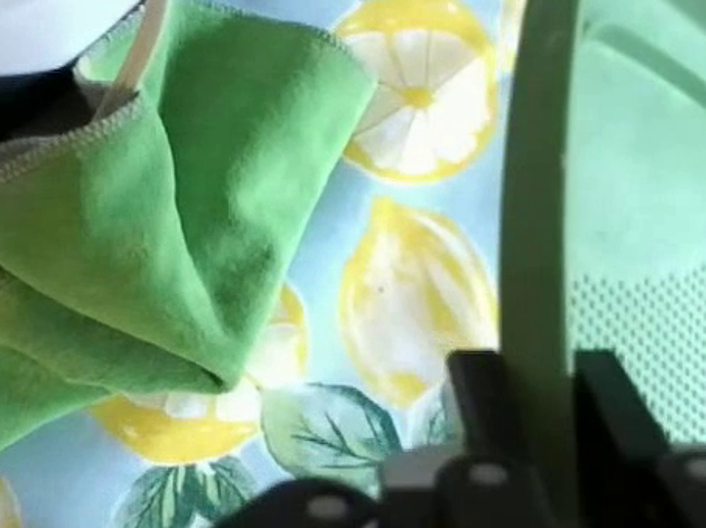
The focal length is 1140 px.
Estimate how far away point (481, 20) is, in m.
0.42
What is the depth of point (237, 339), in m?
0.33
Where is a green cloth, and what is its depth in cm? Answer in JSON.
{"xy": [137, 213], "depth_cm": 29.9}
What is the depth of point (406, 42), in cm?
40.2
